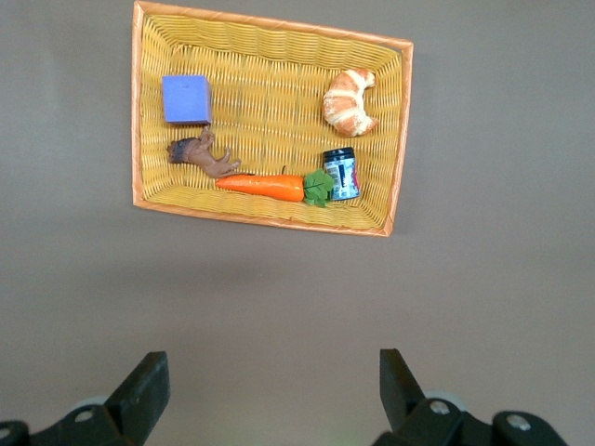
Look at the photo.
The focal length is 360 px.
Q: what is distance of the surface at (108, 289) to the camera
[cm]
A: About 61.0 cm
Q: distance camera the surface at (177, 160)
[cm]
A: About 55.9 cm
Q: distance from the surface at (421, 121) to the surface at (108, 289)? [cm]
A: About 59.7 cm
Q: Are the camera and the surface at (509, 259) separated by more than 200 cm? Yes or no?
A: No
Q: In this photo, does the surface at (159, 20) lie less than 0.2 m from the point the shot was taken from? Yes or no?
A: No
